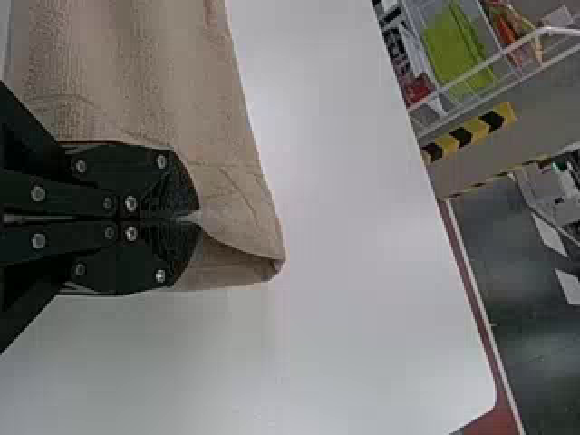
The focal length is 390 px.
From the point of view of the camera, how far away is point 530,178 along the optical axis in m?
6.271

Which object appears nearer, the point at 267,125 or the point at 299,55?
the point at 267,125

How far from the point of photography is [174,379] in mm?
232

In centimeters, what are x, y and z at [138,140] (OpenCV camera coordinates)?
(-9.2, -4.7, 25.1)

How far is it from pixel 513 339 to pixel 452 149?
1.878 metres

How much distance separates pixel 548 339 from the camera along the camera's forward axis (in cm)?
384.4

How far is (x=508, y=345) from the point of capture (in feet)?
9.719

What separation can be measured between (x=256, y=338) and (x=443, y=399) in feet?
0.833

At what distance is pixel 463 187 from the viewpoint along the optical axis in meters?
2.820

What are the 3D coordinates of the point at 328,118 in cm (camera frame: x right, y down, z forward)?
(4.9, -12.1, 47.8)

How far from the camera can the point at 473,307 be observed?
108.68 inches

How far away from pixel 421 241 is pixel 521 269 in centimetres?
436.1

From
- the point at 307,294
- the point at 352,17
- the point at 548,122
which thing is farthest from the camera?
the point at 548,122

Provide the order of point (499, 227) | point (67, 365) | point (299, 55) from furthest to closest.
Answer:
point (499, 227) > point (299, 55) > point (67, 365)

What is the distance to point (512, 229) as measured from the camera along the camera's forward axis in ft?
14.808

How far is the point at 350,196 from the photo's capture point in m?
0.442

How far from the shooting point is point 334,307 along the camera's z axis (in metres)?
0.350

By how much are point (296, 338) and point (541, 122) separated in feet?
7.936

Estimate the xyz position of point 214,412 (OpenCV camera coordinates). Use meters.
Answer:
(-0.044, 0.117, 0.242)

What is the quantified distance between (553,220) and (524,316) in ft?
14.825

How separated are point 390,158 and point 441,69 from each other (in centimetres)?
130.5

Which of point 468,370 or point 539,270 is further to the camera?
point 539,270

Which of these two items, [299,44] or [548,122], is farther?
[548,122]
